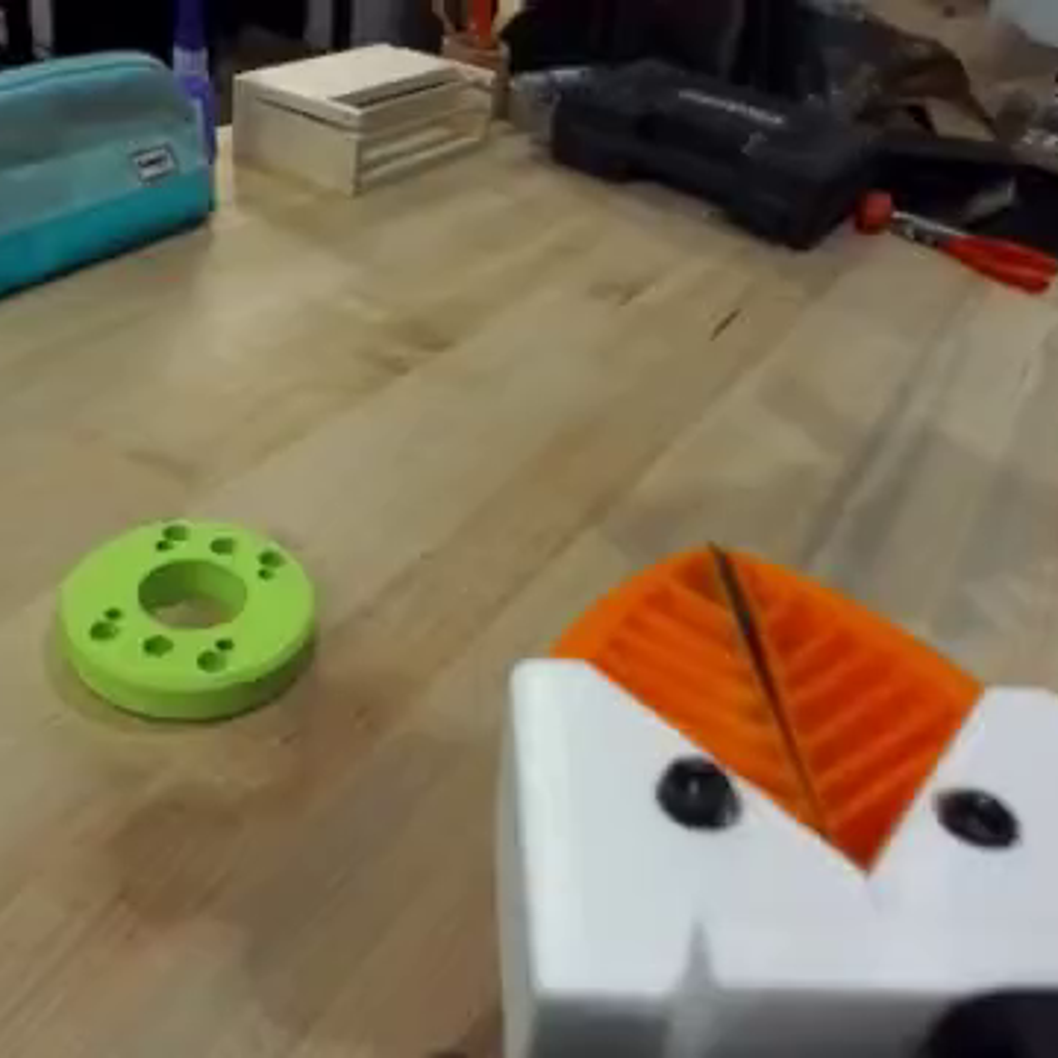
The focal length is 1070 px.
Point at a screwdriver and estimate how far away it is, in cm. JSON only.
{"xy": [1018, 265], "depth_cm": 82.2}
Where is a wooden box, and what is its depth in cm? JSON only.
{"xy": [371, 113], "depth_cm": 74.3}
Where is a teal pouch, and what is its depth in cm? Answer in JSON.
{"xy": [13, 174], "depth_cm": 56.6}
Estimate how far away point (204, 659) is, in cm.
36.3
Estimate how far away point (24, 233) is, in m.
0.573
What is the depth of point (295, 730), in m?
0.367
